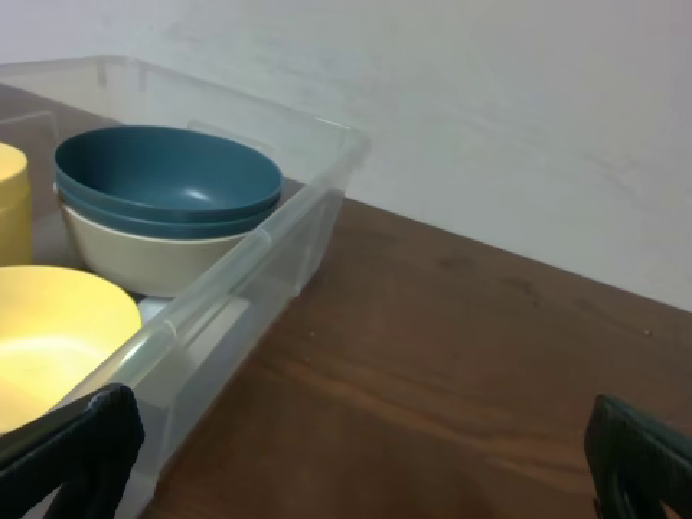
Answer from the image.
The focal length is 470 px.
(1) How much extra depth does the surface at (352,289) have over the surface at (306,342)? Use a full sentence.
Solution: Depth-wise, the surface at (352,289) exceeds the surface at (306,342) by 0.081 meters.
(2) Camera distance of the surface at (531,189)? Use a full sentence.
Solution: The surface at (531,189) appears at a camera distance of 0.568 meters.
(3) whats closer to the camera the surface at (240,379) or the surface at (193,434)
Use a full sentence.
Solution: Of the surface at (240,379) and the surface at (193,434), nearest the camera position is the surface at (193,434).
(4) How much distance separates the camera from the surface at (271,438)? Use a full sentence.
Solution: Along the camera's viewing axis, the surface at (271,438) is 0.293 meters out.
